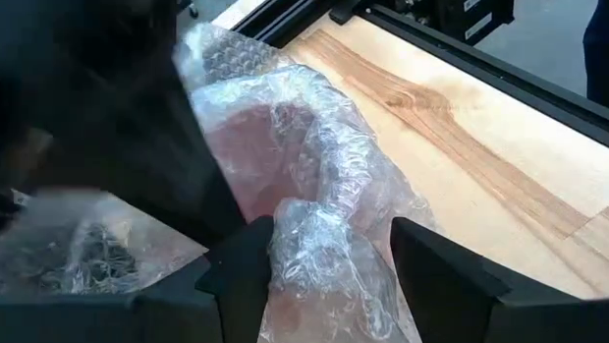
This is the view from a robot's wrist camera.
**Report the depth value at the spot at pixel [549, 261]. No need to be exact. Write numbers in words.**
fifteen centimetres

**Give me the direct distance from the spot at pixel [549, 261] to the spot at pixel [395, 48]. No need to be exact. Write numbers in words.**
twenty centimetres

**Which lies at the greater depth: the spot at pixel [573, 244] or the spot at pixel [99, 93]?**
the spot at pixel [573, 244]

